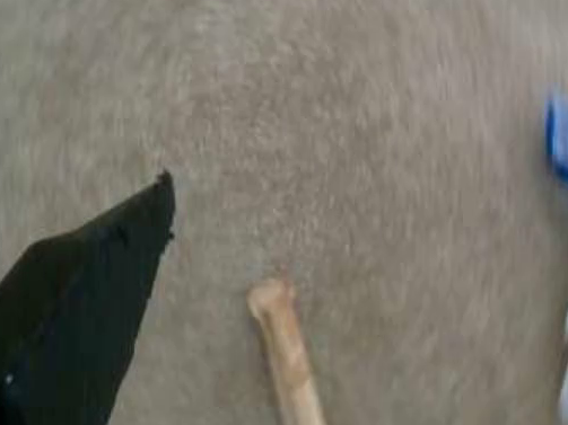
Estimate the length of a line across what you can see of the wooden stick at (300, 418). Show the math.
Real size ≈ 2.3 cm
Edges: (280, 424), (323, 413)
Apparent size = sqrt((323 - 280)^2 + (424 - 413)^2) = 44 px
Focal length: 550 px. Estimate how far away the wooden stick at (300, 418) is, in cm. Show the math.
Depth = focal length * real size / apparent size = 550 * 2.3 / 44 = 28.8 cm
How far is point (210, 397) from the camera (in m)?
0.277
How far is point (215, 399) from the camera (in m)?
0.277
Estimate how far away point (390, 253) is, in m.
0.337
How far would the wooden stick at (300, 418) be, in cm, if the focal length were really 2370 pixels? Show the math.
Depth = focal length * real size / apparent size = 2370 * 2.3 / 44 = 123.9 cm
